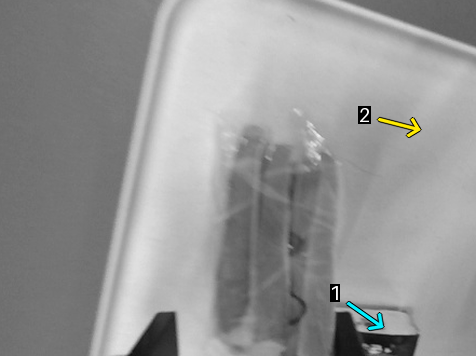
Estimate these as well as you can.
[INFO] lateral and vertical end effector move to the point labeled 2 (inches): 3 to the right, 3 up
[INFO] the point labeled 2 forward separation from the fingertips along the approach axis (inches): 3
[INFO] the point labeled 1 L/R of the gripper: right
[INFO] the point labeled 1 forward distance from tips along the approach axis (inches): 3
